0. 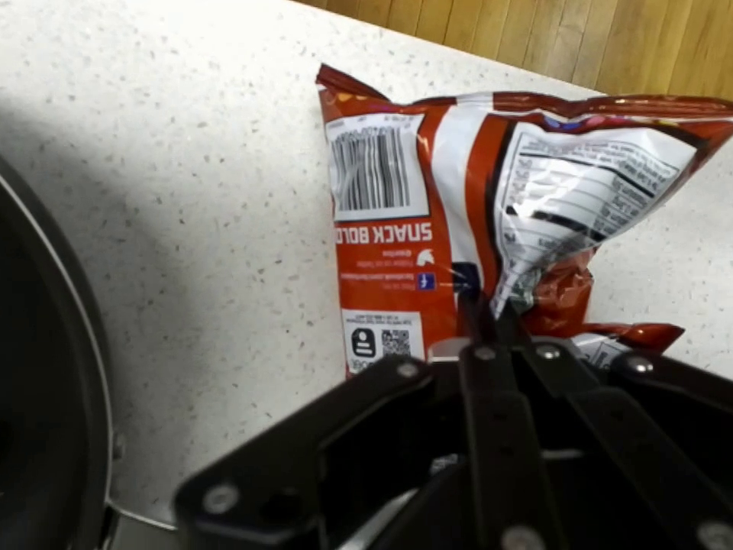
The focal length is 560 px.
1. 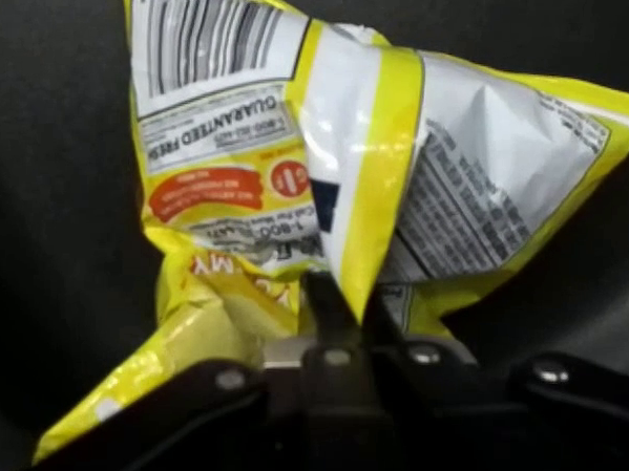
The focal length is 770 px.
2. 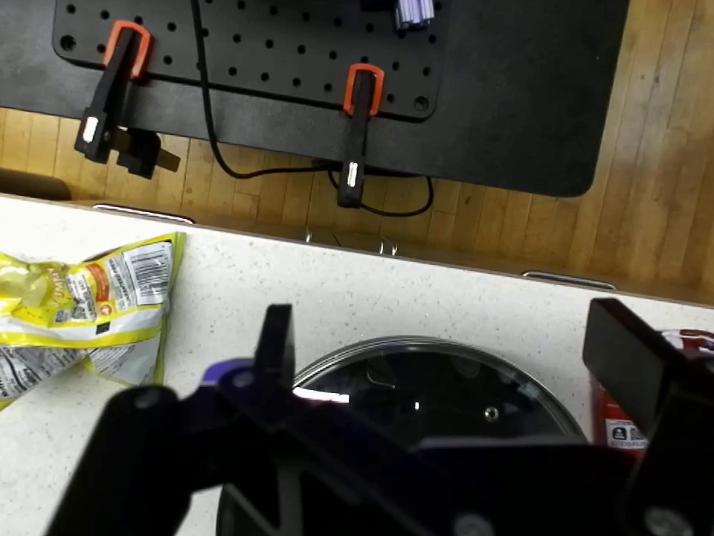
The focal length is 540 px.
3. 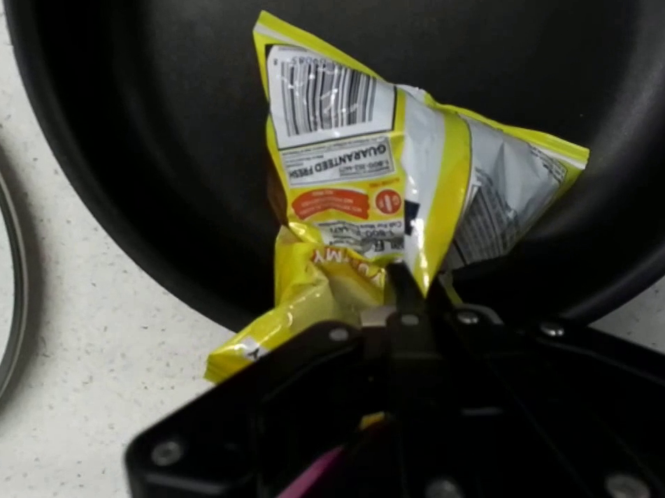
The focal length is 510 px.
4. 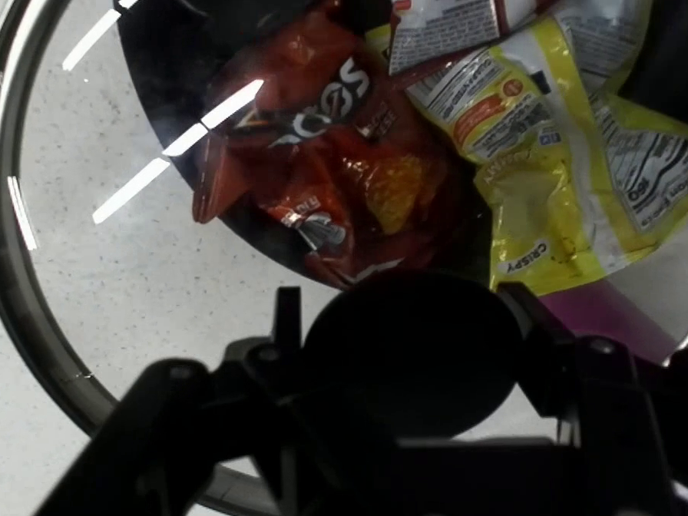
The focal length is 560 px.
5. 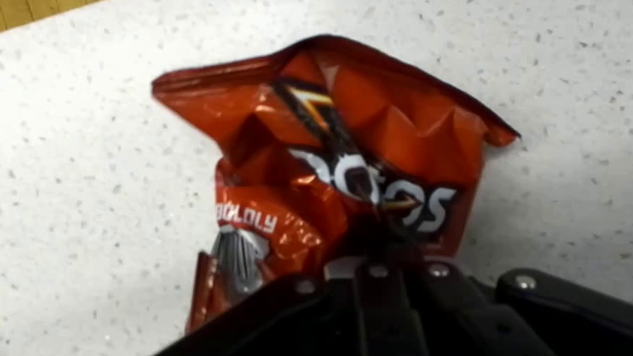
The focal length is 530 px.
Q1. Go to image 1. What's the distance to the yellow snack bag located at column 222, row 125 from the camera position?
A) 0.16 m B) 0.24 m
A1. A

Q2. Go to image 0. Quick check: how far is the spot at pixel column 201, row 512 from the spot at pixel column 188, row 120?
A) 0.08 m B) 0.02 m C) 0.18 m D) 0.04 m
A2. C

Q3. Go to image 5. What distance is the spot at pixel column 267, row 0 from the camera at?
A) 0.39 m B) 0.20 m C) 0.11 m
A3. B

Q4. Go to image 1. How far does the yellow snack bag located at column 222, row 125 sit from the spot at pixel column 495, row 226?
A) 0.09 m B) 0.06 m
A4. B

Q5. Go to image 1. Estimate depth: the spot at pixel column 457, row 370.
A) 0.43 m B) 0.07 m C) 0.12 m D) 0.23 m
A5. C

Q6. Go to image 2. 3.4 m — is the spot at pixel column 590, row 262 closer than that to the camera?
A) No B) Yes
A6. B

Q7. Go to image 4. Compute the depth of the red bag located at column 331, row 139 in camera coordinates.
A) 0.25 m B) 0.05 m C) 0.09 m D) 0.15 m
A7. A

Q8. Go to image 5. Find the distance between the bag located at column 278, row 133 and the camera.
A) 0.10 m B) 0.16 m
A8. B

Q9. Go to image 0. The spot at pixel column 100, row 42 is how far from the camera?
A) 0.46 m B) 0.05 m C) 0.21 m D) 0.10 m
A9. C

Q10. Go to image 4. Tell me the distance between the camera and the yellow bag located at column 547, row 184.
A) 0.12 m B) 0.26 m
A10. B

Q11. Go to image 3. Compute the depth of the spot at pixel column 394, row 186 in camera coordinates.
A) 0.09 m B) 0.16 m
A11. B

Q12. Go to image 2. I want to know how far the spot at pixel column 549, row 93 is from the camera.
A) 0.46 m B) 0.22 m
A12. A

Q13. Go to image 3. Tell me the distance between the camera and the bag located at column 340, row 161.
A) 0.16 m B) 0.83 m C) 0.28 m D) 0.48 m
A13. A

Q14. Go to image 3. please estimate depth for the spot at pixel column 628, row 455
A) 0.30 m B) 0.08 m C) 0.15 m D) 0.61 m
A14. B

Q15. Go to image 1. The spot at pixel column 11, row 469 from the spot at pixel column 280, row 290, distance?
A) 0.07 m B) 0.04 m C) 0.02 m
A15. A

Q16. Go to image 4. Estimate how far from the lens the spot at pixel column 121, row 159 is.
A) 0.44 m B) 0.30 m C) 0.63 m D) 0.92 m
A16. B

